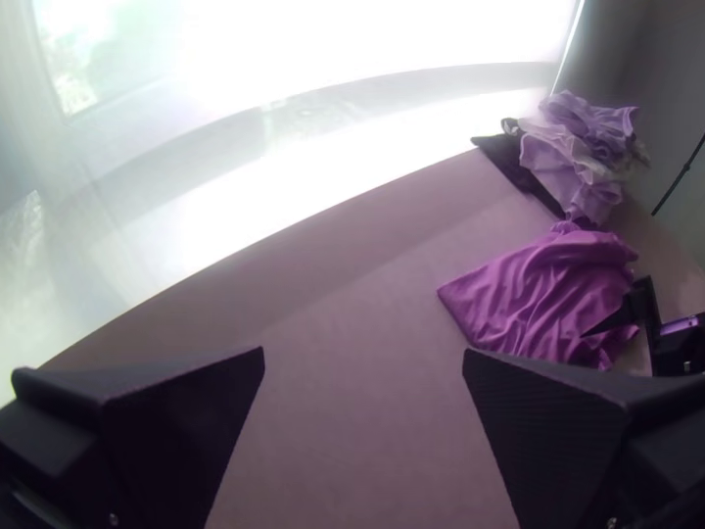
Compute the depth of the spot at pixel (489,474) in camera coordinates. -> It's 282 millimeters away.
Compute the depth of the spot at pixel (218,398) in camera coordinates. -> It's 77 millimeters away.
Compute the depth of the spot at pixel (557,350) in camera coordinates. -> It's 329 millimeters away.
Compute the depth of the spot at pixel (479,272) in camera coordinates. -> It's 417 millimeters away.
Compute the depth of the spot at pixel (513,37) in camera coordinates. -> It's 614 millimeters away.
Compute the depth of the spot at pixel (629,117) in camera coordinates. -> It's 514 millimeters away.
